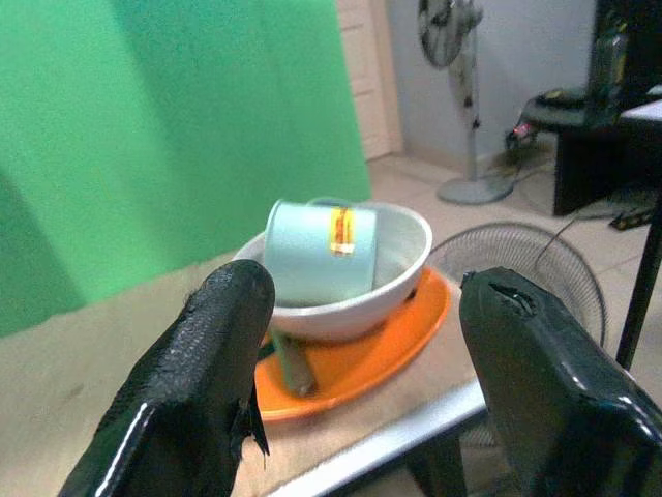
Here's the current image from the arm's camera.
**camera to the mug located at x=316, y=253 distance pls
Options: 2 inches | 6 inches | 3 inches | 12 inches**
12 inches

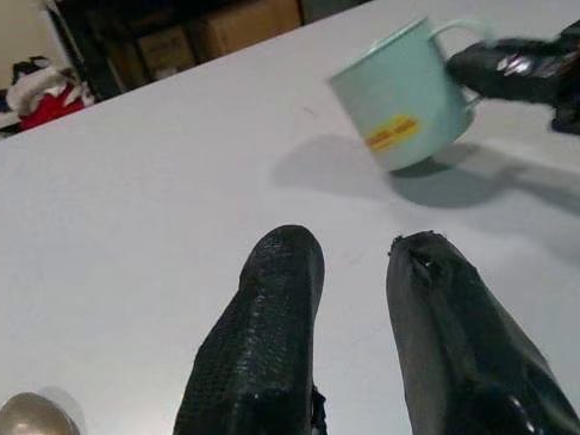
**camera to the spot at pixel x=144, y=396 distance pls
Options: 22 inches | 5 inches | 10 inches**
10 inches

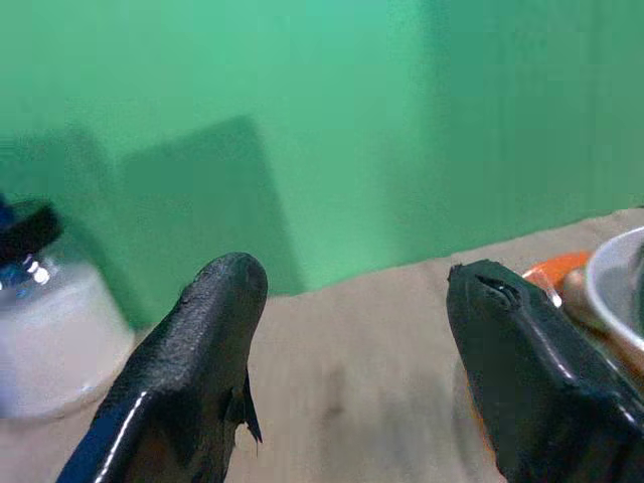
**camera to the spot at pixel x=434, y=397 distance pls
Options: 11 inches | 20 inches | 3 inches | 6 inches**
11 inches

